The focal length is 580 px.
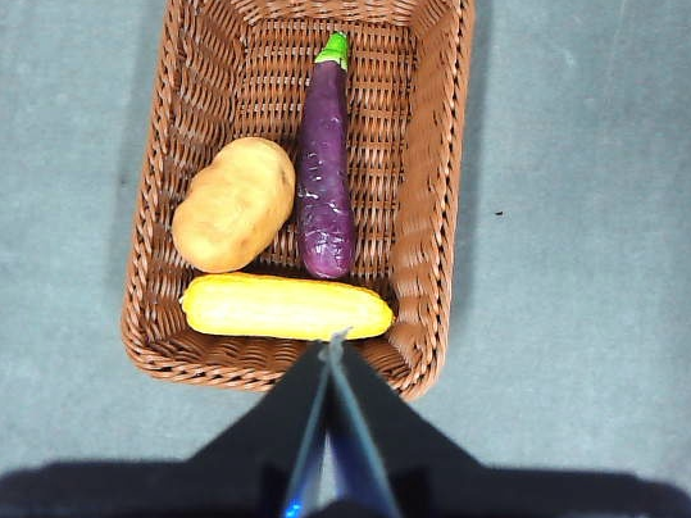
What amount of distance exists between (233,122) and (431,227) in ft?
0.562

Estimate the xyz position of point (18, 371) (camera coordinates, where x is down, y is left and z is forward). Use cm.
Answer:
(8.0, 23.3, 41.3)

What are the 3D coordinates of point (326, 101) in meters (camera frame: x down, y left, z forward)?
(-0.103, 0.013, 0.375)

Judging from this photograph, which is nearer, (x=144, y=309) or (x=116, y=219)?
(x=144, y=309)

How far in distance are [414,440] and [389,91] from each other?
1.178ft

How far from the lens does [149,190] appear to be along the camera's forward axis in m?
0.357

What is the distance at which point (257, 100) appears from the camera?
0.419m

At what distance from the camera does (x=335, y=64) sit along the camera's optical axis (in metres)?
0.384

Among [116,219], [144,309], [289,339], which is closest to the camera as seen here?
[144,309]

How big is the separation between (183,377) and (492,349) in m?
0.204

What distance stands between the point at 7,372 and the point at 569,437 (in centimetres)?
39.3

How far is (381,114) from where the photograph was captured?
41.2 centimetres

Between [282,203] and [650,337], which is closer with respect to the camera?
[282,203]

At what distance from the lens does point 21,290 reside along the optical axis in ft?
1.375

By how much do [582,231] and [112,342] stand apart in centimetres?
34.0

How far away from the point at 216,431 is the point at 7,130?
0.275 metres

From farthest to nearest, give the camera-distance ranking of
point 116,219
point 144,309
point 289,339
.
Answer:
point 116,219, point 289,339, point 144,309

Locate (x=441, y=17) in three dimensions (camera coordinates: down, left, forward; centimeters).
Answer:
(-16.1, -6.4, 38.1)

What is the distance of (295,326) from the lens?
0.359 metres

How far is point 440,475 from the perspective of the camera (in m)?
0.059

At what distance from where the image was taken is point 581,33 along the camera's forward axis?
1.381 feet

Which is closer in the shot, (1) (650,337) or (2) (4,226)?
(1) (650,337)

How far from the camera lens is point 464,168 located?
1.359 ft
